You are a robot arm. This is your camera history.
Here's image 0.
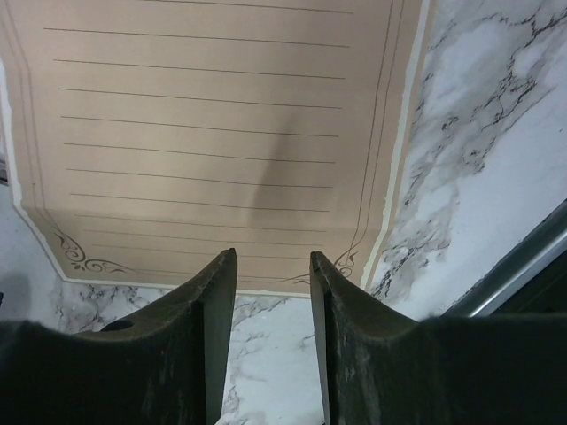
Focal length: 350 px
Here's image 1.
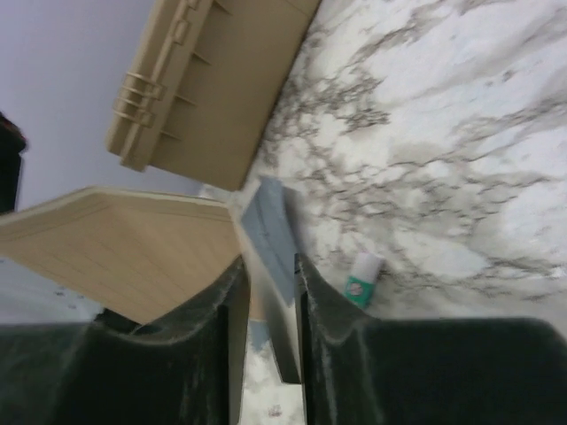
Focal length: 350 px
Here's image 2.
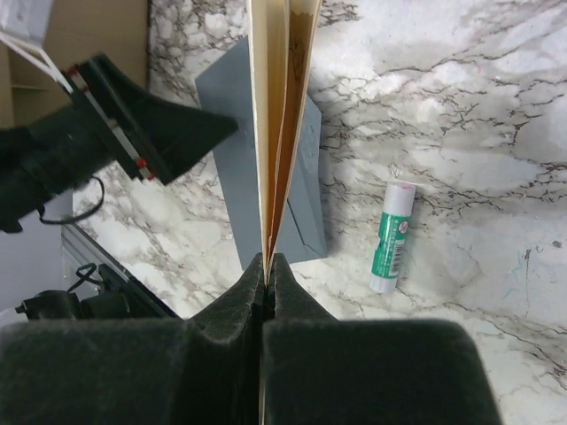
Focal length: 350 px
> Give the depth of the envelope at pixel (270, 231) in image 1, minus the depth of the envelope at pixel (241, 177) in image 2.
8.8 cm
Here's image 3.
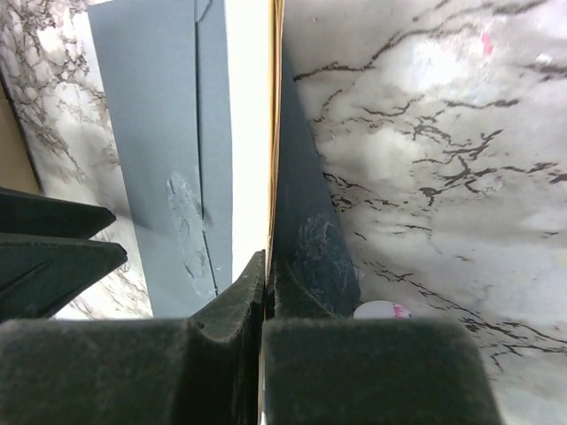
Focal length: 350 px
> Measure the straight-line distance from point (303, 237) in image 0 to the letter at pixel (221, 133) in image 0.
about 7.1 cm
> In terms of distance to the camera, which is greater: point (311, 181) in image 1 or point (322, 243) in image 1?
point (311, 181) in image 1
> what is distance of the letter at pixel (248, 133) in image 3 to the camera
about 13.8 cm
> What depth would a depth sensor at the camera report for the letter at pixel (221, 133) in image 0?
about 16.8 cm
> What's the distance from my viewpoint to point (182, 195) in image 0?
about 18.4 cm
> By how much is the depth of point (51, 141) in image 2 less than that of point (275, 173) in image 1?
22.9 cm
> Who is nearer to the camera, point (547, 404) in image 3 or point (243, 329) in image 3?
point (243, 329) in image 3
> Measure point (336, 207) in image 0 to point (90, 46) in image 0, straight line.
about 13.7 cm
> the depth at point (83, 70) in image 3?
about 21.1 cm
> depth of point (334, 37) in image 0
about 14.7 cm
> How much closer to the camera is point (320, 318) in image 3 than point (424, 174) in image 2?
16.2 cm
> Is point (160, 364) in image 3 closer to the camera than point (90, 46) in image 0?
yes
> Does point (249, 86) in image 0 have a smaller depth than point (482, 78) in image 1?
yes
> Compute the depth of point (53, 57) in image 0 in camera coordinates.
about 15.3 cm
